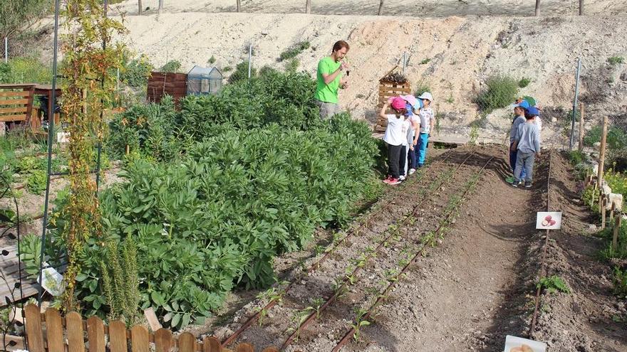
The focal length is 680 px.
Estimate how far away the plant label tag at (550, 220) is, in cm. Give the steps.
Endpoints: (535, 220), (561, 220)
Actual size ≈ 31.1 cm
Size in the image = 561 - 535 = 26 px
Distance from the camera = focal length * actual size / size in the image = 680 * 31.1 / 26 = 813.4 cm
